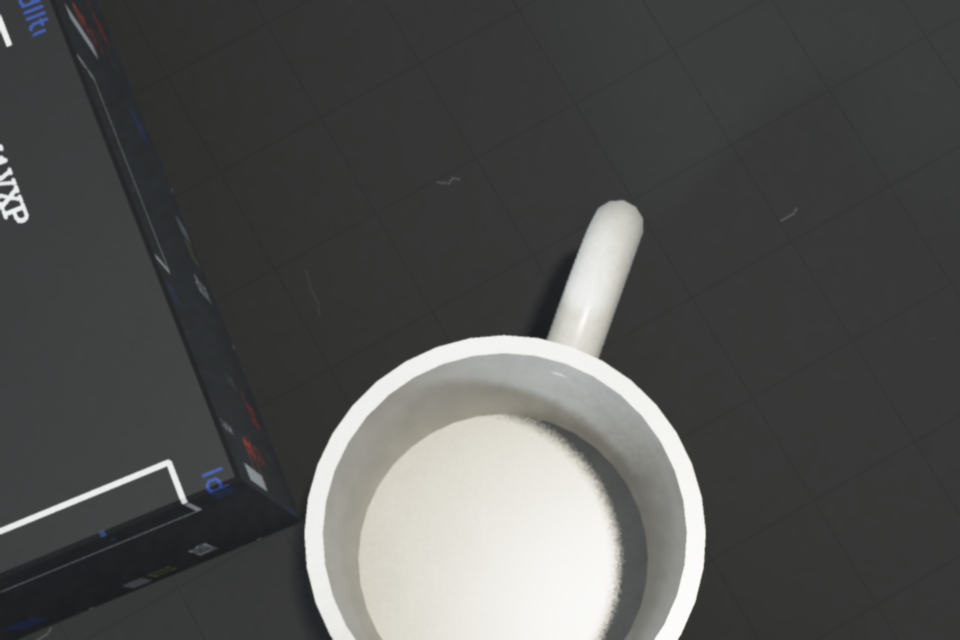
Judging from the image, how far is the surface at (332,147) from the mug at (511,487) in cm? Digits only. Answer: 8.7
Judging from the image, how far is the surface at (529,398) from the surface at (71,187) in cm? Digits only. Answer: 10.5
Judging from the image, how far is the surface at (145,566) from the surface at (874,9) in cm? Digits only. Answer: 20.4
